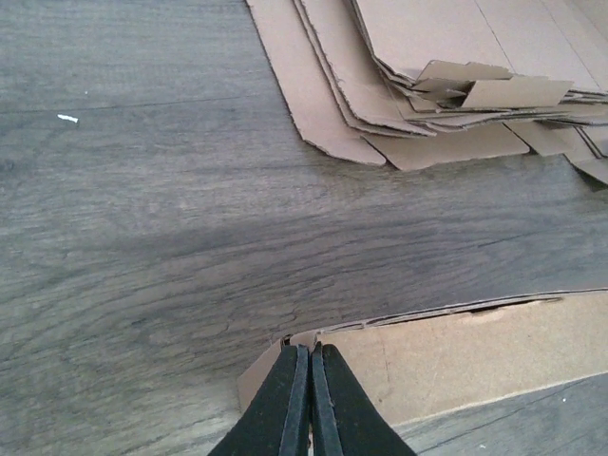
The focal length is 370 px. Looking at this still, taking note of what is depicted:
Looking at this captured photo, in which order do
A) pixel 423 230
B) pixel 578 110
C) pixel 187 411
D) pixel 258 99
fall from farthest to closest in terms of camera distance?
pixel 578 110, pixel 258 99, pixel 423 230, pixel 187 411

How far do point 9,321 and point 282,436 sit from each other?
226 mm

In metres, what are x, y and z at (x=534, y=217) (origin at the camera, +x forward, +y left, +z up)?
(0.355, -0.218, 0.014)

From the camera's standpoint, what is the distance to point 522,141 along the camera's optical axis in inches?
15.32

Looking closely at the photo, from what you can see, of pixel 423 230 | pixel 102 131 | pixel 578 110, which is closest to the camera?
pixel 102 131

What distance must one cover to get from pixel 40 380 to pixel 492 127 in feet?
1.381

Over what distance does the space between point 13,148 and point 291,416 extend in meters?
0.292

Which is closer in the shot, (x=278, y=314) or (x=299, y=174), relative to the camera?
(x=278, y=314)

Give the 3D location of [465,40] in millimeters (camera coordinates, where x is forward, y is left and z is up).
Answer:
(428, -183, 222)

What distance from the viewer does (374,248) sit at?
293 mm

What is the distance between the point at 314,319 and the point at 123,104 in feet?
0.736

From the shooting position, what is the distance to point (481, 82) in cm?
32.9

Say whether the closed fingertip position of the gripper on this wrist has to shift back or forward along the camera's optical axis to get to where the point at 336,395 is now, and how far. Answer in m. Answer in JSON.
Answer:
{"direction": "back", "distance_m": 0.030}

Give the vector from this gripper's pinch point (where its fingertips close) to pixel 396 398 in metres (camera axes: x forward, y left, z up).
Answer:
(0.012, -0.025, -0.014)

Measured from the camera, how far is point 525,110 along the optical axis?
36.9 centimetres

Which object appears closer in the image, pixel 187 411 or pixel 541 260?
pixel 187 411

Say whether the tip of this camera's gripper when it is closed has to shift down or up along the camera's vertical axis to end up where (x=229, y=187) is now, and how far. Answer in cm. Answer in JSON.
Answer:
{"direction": "up", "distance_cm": 6.8}

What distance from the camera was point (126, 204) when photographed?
0.843 feet

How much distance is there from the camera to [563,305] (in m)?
0.132

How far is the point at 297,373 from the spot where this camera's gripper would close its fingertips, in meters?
0.021

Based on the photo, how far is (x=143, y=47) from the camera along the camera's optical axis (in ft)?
1.074

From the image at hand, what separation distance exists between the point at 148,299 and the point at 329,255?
0.127m

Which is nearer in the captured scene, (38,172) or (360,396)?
(360,396)

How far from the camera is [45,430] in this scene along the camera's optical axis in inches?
7.48

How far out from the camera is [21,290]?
0.216 metres

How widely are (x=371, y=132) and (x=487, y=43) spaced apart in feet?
0.739

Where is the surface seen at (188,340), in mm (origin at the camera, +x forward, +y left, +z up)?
(227, 73, -67)
